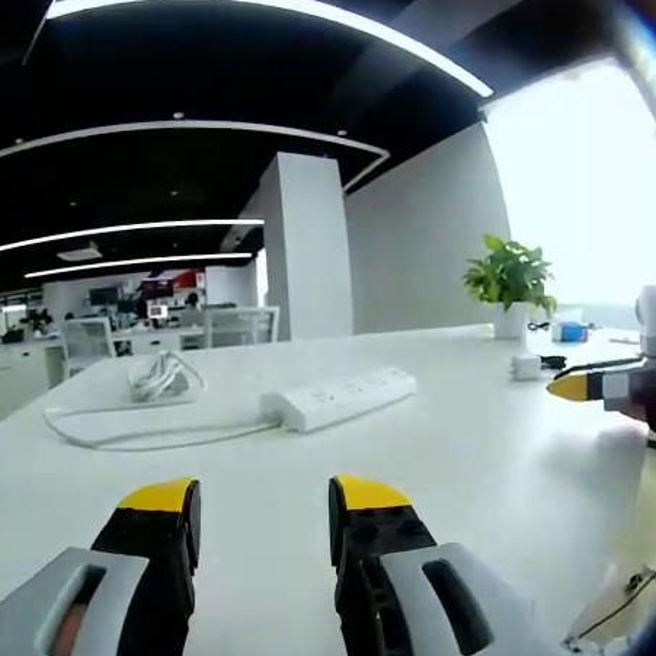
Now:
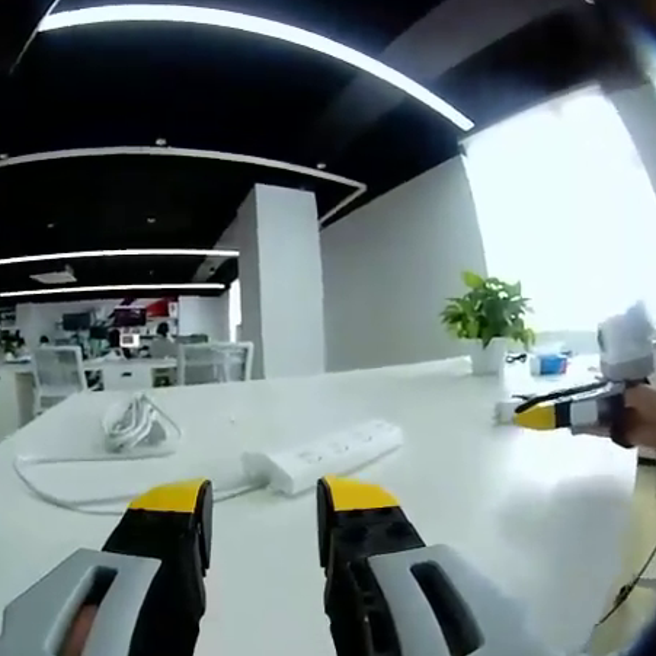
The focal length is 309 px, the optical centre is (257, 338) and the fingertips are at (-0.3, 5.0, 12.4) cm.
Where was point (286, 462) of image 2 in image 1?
[300, 401]
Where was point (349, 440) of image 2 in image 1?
[364, 383]
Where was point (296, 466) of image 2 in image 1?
[309, 404]
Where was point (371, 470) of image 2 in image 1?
[384, 414]
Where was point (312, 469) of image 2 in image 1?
[324, 407]
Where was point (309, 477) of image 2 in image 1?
[321, 414]
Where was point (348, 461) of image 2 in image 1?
[361, 404]
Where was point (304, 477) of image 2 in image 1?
[317, 414]
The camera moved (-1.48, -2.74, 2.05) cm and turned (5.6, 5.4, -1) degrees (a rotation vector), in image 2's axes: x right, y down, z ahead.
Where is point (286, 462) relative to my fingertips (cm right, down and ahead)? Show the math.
In image 1: (300, 401)
Lens distortion: too large to triangulate
Depth: about 28.9 cm
Right of the camera: about 2.8 cm
Down from the camera: about 12.3 cm
Offset = (right, down, depth) - fingertips = (2.8, 12.3, 28.9) - (-0.3, 5.0, 12.4) = (3.1, 7.3, 16.5) cm
Between the fingers? no
